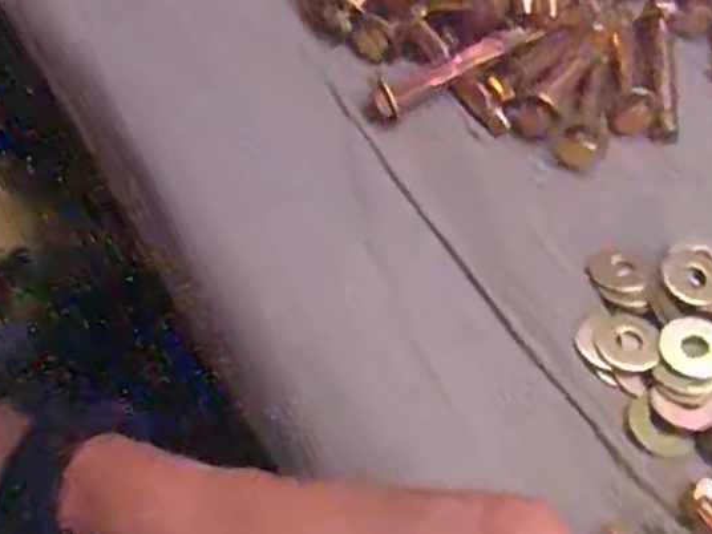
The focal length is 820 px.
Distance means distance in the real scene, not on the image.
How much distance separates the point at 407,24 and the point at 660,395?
174 mm

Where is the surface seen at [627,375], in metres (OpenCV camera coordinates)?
(0.088, 0.035, 0.266)

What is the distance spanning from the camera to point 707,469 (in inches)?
9.74

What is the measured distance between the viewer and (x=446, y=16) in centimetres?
32.9

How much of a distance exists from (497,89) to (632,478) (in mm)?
153

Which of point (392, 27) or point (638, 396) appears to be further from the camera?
point (392, 27)

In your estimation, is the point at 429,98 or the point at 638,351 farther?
the point at 429,98

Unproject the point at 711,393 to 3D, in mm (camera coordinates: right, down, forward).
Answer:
(111, 40, 259)

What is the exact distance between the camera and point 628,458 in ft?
0.827

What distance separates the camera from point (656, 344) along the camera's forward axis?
26.8cm

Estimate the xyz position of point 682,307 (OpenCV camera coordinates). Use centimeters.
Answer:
(10.9, 1.4, 27.6)

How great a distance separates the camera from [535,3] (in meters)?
0.332

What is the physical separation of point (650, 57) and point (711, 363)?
132 millimetres

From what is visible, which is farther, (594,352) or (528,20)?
(528,20)

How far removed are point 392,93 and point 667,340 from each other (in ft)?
0.443

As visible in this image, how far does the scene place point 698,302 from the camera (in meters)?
0.277

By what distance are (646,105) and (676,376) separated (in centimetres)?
11.2

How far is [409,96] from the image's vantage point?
1.040ft

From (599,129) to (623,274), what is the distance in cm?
6.4

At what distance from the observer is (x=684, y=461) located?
0.822ft

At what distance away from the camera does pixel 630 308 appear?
0.912 feet
